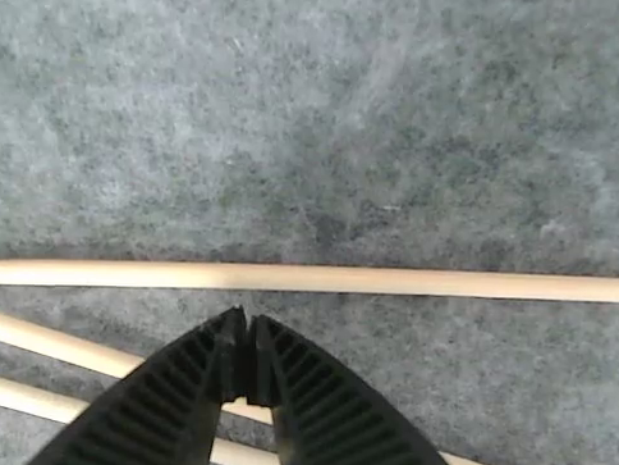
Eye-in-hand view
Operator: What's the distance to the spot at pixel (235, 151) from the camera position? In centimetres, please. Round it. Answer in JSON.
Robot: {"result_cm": 13}
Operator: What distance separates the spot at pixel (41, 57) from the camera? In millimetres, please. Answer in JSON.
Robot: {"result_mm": 119}
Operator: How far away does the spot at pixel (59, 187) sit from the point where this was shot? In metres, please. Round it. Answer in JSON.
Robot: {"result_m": 0.12}
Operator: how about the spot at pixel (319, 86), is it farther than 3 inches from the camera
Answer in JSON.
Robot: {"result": true}
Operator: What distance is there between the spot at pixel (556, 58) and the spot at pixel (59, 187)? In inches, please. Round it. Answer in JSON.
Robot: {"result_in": 4}
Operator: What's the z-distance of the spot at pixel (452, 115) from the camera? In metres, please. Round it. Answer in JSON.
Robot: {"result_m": 0.13}
